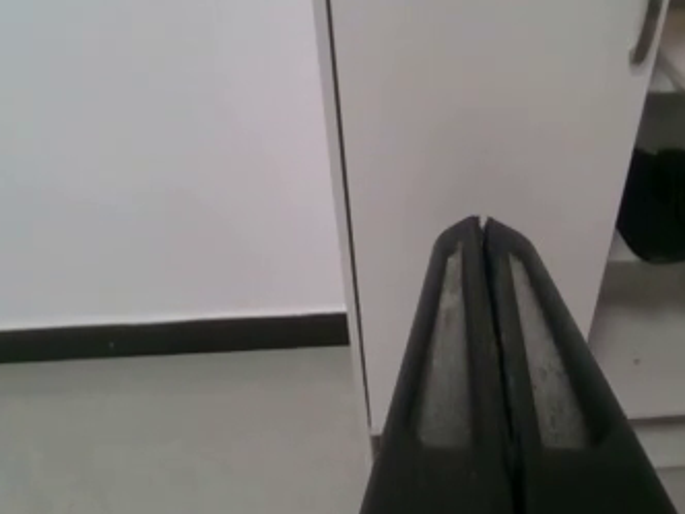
Is the camera more than 2000 mm away from the surface at (199, 164)? Write 1 for yes and 0 for no.
0

Estimate, in the real 3D scene, the distance from the surface at (15, 500) to the floor at pixel (79, 490). Report lengths in mm. Just the number.
81

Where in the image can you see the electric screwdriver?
no electric screwdriver visible

The surface at (133, 294) — depth? Report lengths in mm. Just the number.
1000

